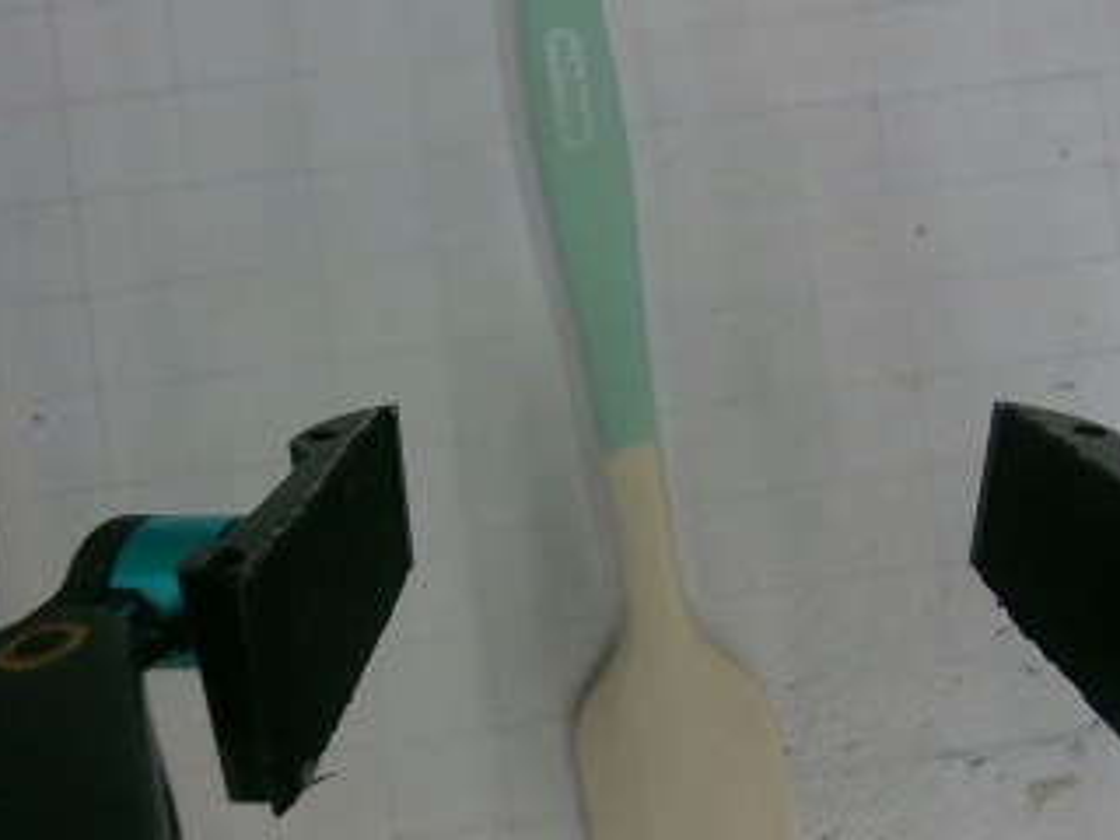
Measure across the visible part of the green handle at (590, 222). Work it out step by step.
Real size ≈ 1.7 cm
Endpoints: (555, 228), (635, 215)
Size in the image = √((635 − 555)² + (228 − 215)²) = 81 px
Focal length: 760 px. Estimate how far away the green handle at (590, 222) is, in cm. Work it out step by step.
Depth = focal length × real size / size in the image = 760 × 1.7 / 81 = 16.0 cm
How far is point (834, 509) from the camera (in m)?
0.158
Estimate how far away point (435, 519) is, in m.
0.155
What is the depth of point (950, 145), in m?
0.159
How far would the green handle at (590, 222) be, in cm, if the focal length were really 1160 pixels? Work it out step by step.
Depth = focal length × real size / size in the image = 1160 × 1.7 / 81 = 24.3 cm
